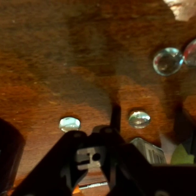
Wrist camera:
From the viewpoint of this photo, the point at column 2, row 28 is 0.12 m away.
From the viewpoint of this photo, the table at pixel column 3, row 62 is 0.13 m away.
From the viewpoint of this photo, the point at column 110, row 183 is 0.11 m away.
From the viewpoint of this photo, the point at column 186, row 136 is 0.14 m away.
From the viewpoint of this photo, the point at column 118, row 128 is 0.13 m away.
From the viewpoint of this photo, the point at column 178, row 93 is 0.15 m away.
